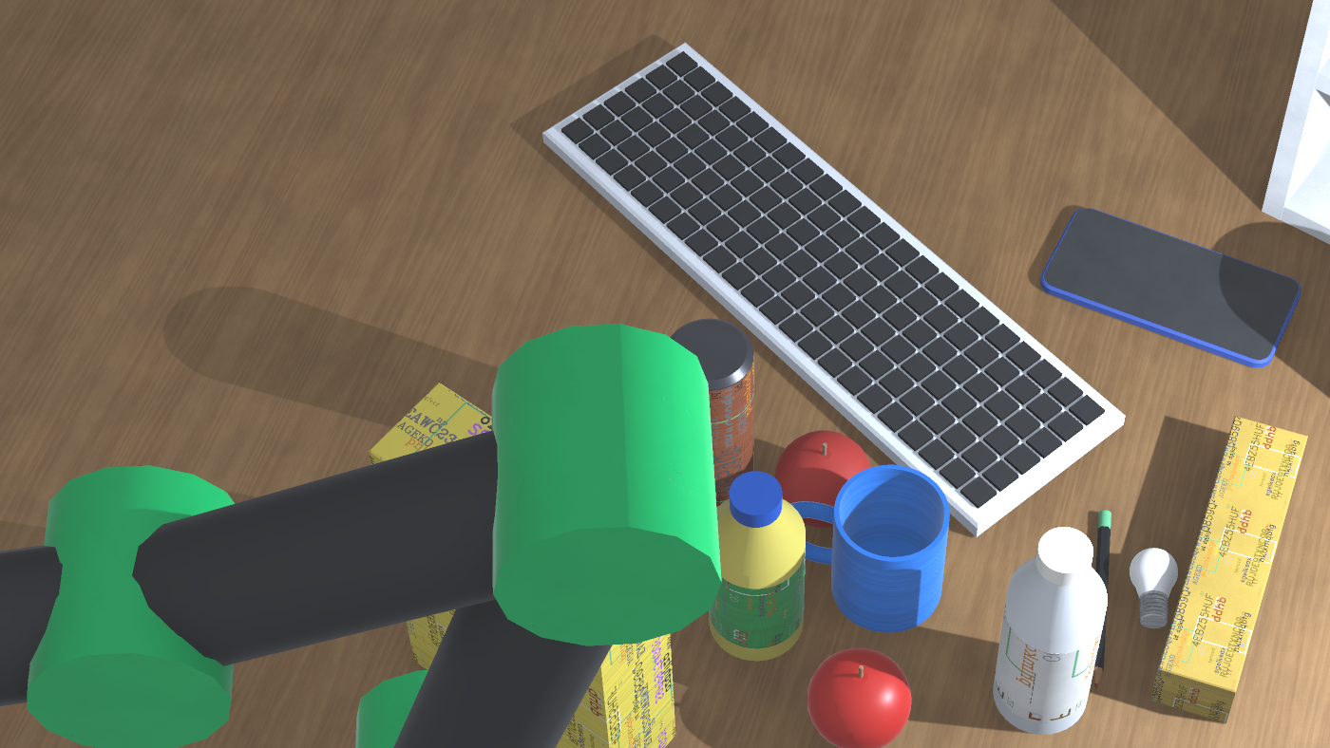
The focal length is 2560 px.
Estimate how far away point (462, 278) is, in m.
1.726
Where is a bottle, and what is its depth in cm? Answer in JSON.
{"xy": [759, 570], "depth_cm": 146.6}
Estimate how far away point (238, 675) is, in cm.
155.1
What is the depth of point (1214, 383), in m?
1.656
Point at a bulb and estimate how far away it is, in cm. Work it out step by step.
Position in the image: (1153, 585)
Edges: (1153, 548), (1153, 627)
Span in the image = 627 - 548 = 79 px
Physical span: about 4.9 cm
Distance from the camera = focal length * physical span / span in the image = 2560 * 4.9 / 79 = 158.8 cm
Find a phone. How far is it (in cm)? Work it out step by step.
Position in the image: (1171, 287)
Edges: (1057, 245), (1285, 327)
Span in the image = sqrt((1285 - 1057)^2 + (327 - 245)^2) = 242 px
Physical span: about 15.9 cm
Distance from the camera = focal length * physical span / span in the image = 2560 * 15.9 / 242 = 168.2 cm
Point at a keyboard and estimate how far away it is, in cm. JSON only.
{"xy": [835, 287], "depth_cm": 169.1}
